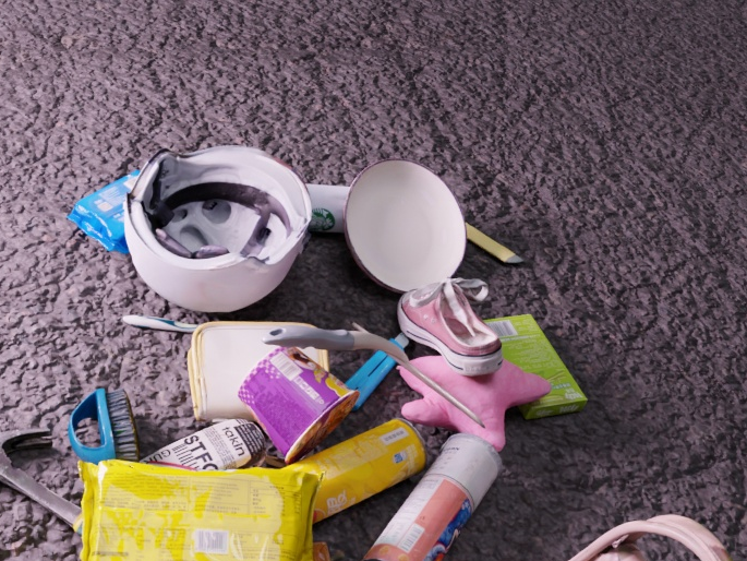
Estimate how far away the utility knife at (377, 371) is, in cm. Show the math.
Edge pixels: (410, 342), (353, 407)
Actual size parallel to the image plane ≈ 10.8 cm
Apparent size = √((410 - 353)² + (407 - 342)²) = 86 px
Focal length ≈ 1000 px
Distance from the camera = focal length × actual size / apparent size = 1000 × 10.8 / 86 = 125.6 cm
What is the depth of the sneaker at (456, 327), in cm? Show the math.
Edge pixels: (402, 331), (495, 331)
Actual size parallel to the image plane ≈ 11.4 cm
Apparent size = 495 - 402 = 93 px
Distance from the camera = focal length × actual size / apparent size = 1000 × 11.4 / 93 = 122.6 cm
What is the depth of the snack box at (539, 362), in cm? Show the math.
Edge pixels: (517, 315), (556, 415)
Actual size parallel to the image plane ≈ 13.9 cm
Apparent size = √((556 - 517)² + (415 - 315)²) = 107 px
Distance from the camera = focal length × actual size / apparent size = 1000 × 13.9 / 107 = 129.9 cm
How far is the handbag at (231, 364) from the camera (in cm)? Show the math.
Edge pixels: (185, 364), (329, 364)
Actual size parallel to the image plane ≈ 16.9 cm
Apparent size = 329 - 185 = 144 px
Distance from the camera = focal length × actual size / apparent size = 1000 × 16.9 / 144 = 117.4 cm
